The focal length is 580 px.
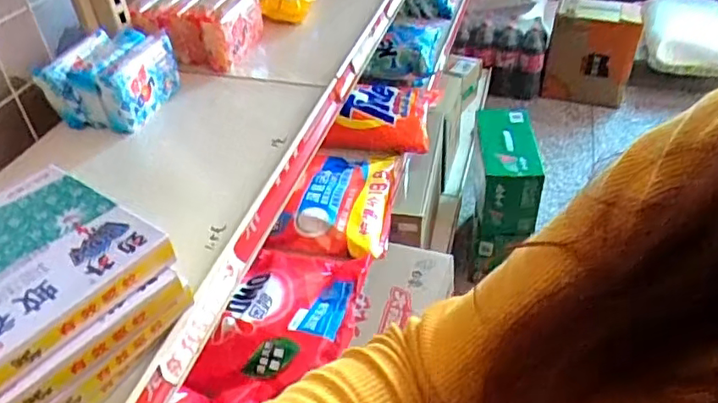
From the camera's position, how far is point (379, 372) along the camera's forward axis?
32.4cm

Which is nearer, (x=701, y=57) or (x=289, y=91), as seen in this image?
(x=289, y=91)

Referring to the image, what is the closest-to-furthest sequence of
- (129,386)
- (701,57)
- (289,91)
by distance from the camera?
(129,386), (289,91), (701,57)

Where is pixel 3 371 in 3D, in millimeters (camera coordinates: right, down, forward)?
(-194, 93, 319)

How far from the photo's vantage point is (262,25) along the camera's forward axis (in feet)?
2.747

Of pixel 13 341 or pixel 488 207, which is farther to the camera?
pixel 488 207

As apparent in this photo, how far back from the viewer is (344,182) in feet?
3.645

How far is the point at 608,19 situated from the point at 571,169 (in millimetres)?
724

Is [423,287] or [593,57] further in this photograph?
[593,57]

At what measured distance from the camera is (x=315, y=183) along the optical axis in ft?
3.695

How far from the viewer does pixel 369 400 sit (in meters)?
0.306

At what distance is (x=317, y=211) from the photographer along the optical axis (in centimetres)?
104.7

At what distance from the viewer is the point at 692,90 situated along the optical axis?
2505 mm

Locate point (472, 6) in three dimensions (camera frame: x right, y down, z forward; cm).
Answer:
(46.7, -80.7, 241.4)

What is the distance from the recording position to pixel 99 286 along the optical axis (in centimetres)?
35.5

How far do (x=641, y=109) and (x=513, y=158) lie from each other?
128.9 cm

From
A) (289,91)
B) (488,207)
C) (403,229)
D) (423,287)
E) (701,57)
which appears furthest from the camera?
(701,57)

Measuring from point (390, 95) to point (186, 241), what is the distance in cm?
77.1

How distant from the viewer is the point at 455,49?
2.475m

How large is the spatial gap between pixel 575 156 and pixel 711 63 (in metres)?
0.742

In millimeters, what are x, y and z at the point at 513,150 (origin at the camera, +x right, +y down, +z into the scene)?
(438, -145, 1654)

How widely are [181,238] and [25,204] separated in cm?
24.4

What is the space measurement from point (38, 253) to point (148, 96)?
13.17 inches
